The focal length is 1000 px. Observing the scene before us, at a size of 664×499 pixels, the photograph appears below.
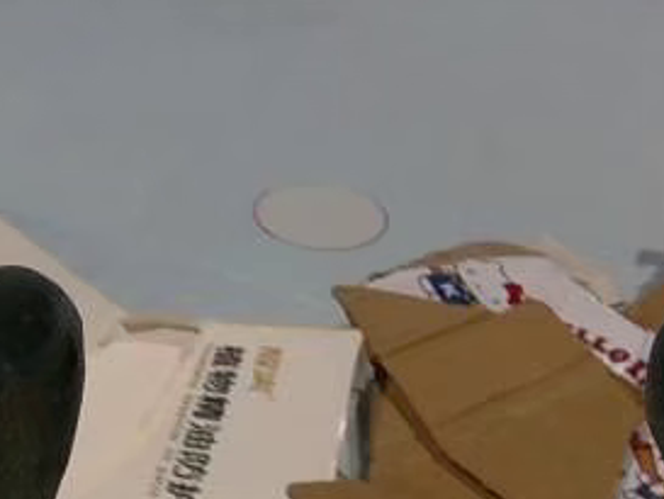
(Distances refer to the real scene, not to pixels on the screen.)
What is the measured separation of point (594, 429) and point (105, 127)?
0.830 ft

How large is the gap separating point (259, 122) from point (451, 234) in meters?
0.113

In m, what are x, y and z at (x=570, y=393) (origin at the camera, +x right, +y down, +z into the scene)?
(0.064, 0.039, 0.273)

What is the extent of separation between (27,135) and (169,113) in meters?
0.064

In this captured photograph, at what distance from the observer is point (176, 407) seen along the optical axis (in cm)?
25.7

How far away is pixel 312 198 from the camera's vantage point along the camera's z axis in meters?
0.386

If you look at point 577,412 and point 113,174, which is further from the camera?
point 113,174

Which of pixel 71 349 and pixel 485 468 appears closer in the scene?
pixel 71 349

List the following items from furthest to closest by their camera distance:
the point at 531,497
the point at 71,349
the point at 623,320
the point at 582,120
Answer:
the point at 582,120 > the point at 623,320 > the point at 531,497 > the point at 71,349

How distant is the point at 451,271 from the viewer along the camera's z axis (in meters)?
0.318

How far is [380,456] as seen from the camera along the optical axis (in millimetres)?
258

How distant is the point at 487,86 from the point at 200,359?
0.923 ft

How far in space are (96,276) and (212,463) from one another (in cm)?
10.9

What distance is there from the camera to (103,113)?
43.5cm

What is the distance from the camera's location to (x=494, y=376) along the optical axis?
0.907 feet

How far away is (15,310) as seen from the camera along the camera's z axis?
0.090m

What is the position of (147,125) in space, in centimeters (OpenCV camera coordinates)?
(-8.2, -5.4, 42.7)

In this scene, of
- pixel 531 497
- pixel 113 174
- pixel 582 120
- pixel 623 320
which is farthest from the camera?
pixel 582 120

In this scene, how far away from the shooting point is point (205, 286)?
1.084ft

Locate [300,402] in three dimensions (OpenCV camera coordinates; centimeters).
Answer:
(-0.9, 3.9, 25.4)

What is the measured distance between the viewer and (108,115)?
433 millimetres

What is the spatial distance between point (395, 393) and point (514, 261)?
0.268 feet
